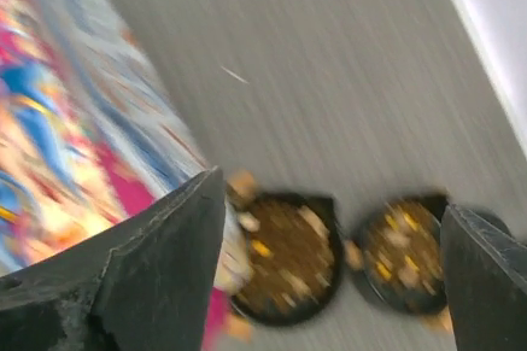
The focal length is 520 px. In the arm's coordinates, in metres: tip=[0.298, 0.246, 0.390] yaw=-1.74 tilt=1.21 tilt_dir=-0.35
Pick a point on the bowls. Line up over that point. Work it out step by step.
Bowls: pixel (290, 257)
Going straight down, the gripper lands at: (158, 277)
Gap right in the picture ≈ 0.112 m
Gap up in the picture ≈ 0.019 m
Picture right, in the arm's axes = (cos(yaw), sin(yaw)) = (cos(-1.74), sin(-1.74)) = (-0.168, -0.986)
Picture up, in the arm's axes = (-sin(yaw), cos(yaw)) = (0.986, -0.168)
Move = gap right * picture right + gap up * picture up = 0.112 * (-0.168, -0.986) + 0.019 * (0.986, -0.168) = (0.000, -0.114) m
New position = tip + move = (0.298, 0.246) + (0.000, -0.114) = (0.298, 0.132) m
Length of the move = sqrt(0.000^2 + (-0.114)^2) = 0.114 m
Lined up to begin with (within 0.02 m)? 0.114 >= 0.02, so no
